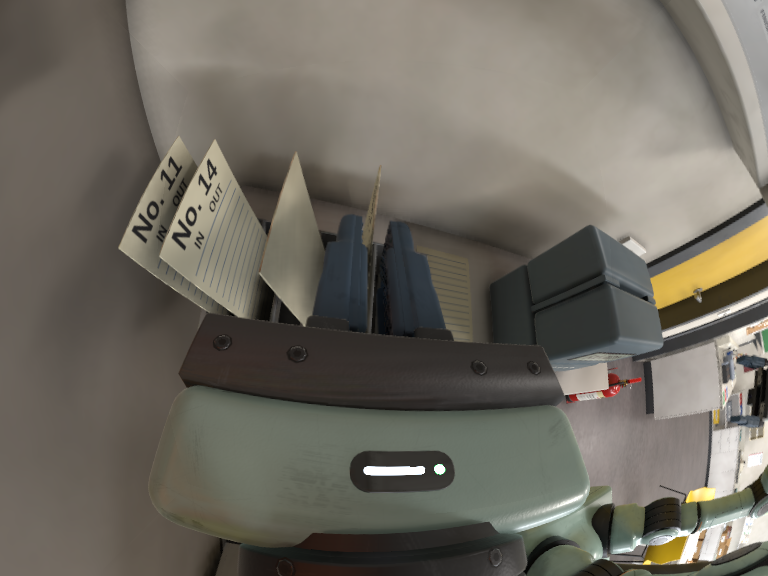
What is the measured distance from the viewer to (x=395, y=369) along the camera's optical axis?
0.205 feet

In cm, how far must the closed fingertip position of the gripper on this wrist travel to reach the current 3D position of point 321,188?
22.7

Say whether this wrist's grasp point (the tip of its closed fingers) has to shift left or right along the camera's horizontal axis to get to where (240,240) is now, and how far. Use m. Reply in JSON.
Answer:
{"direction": "left", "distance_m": 0.104}

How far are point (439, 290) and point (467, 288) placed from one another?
0.155ft

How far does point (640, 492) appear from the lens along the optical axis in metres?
1.578

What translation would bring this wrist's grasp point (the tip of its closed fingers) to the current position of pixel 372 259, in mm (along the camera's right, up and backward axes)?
(-5, 3, -127)

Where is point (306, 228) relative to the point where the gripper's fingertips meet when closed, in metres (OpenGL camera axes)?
(-0.051, 0.019, -0.056)

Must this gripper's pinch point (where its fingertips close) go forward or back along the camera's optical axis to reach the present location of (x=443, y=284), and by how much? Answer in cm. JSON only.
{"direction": "forward", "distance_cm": 23.0}

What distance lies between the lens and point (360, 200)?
36.3 cm

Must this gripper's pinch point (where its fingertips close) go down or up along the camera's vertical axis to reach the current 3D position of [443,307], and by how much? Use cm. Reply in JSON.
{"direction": "down", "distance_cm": 5.0}

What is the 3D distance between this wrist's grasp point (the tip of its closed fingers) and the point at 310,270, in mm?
95

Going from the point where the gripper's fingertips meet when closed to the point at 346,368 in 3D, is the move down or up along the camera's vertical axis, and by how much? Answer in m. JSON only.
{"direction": "down", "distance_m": 0.042}

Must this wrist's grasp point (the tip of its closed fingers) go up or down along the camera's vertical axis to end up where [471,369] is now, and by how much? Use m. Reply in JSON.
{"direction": "down", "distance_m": 0.044}

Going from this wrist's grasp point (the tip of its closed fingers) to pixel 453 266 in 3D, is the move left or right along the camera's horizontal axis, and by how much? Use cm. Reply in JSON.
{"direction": "right", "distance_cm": 10.4}

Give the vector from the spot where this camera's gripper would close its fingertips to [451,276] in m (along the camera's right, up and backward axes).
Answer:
(0.099, -0.009, -0.240)

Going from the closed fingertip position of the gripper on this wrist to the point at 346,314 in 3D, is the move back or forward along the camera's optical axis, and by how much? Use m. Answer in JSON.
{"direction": "back", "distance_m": 0.066}

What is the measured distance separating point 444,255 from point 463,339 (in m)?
0.120

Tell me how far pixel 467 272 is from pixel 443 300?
65 mm

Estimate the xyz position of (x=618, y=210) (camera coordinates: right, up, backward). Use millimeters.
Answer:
(340, 112, -313)

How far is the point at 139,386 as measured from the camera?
11.74 inches
